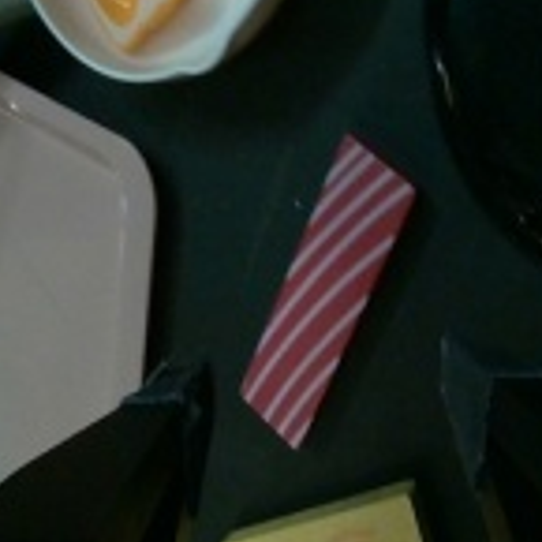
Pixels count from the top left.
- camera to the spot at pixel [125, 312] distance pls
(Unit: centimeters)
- 21.3 cm.
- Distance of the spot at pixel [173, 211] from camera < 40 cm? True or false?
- True.
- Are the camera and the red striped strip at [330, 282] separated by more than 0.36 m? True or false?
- False.
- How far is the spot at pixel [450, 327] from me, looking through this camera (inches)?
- 6.6 in.
